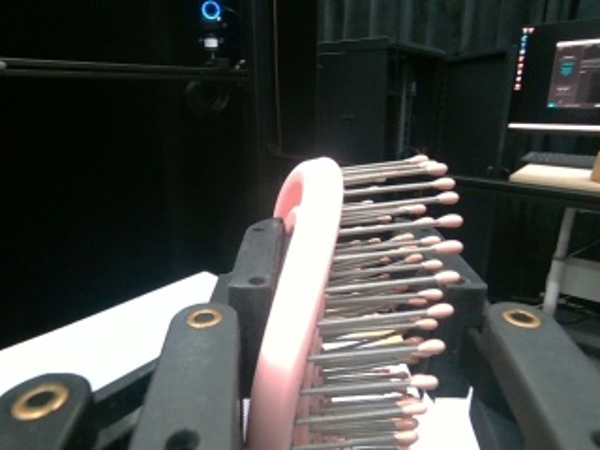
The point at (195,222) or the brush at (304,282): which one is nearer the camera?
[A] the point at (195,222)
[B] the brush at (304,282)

[B]

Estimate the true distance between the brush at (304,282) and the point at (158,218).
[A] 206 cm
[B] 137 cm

[B]

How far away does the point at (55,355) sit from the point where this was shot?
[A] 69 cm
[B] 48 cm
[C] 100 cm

[B]

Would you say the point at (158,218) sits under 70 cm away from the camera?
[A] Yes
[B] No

[B]

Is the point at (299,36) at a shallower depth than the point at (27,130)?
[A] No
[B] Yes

[A]

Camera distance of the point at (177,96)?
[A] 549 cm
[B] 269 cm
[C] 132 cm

[C]

